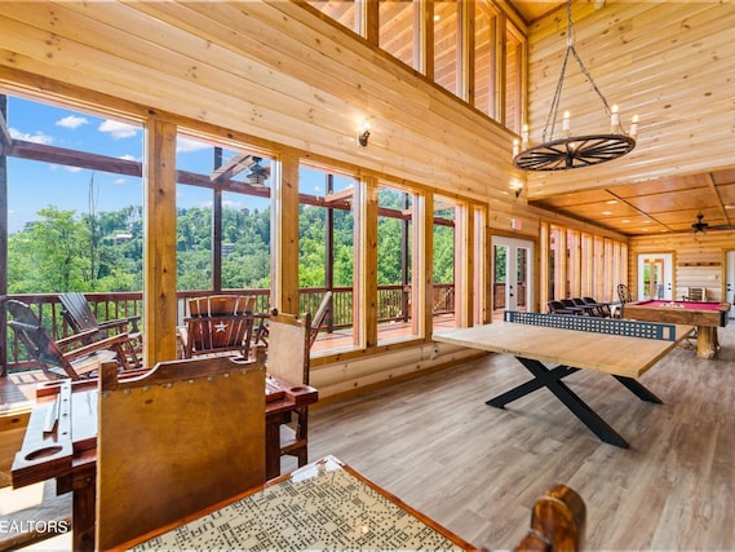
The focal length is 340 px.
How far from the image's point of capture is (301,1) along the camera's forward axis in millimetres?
3393

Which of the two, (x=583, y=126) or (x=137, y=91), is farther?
(x=583, y=126)

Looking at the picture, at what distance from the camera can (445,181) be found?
4992 mm

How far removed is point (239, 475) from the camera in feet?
3.93

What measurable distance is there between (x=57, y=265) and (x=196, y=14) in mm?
2374

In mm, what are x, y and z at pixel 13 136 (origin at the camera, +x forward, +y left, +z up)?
(2538, 2656, 1047)

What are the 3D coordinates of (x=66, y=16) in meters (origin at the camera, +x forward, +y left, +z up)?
(2.27, 2.01, 1.74)

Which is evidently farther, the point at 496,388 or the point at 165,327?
the point at 496,388

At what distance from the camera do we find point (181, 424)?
1.09 metres

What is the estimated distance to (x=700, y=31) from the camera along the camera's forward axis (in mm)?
4757

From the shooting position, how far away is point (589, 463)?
253 centimetres

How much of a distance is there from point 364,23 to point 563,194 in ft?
14.8

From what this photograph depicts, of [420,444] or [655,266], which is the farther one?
[655,266]

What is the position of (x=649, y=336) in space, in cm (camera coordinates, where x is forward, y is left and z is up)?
(329, -267, -57)

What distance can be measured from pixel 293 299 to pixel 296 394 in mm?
1700

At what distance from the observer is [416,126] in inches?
180

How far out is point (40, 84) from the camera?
2.19 m

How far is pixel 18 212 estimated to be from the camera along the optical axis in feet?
8.46

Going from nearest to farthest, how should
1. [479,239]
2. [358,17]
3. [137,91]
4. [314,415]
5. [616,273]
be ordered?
[137,91]
[314,415]
[358,17]
[479,239]
[616,273]

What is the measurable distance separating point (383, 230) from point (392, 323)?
264 centimetres

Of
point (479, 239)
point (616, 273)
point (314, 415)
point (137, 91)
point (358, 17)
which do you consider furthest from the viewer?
point (616, 273)

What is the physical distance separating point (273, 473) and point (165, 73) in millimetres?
2971

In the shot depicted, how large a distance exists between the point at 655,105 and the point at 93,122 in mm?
7071
